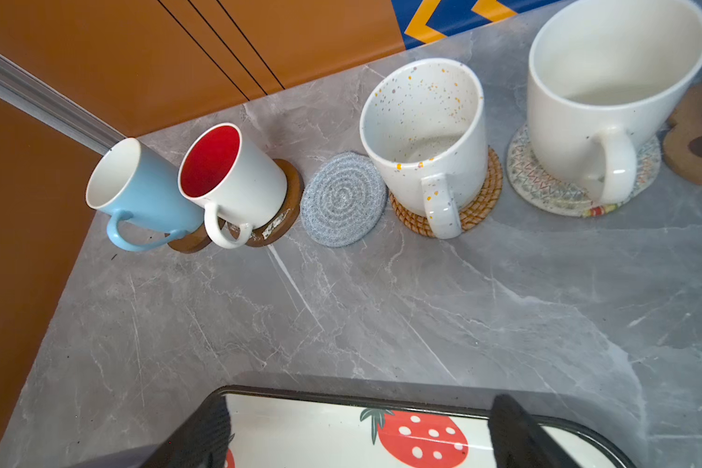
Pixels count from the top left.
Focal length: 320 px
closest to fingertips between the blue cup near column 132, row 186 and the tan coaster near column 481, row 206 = The tan coaster
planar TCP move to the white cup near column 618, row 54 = Right: 0.172 m, up: 0.092 m
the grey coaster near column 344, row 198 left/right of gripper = Left
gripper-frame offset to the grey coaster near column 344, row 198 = Left: 0.017 m, down: 0.038 m, forward: 0.262 m
